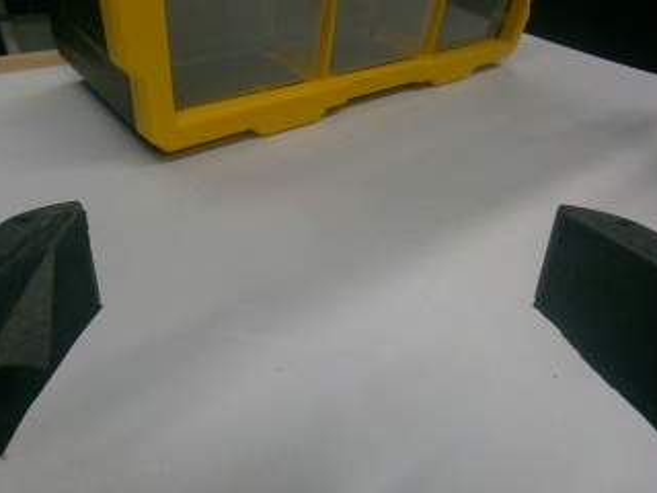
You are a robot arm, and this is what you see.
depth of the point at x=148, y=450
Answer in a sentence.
The camera sees the point at x=148, y=450 at a depth of 0.13 m.

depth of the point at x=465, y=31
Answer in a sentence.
The camera sees the point at x=465, y=31 at a depth of 0.42 m.

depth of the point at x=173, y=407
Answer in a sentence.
The camera sees the point at x=173, y=407 at a depth of 0.15 m.

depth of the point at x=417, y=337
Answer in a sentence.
The camera sees the point at x=417, y=337 at a depth of 0.19 m.

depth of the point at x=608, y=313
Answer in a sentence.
The camera sees the point at x=608, y=313 at a depth of 0.08 m.

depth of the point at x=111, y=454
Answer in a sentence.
The camera sees the point at x=111, y=454 at a depth of 0.13 m.

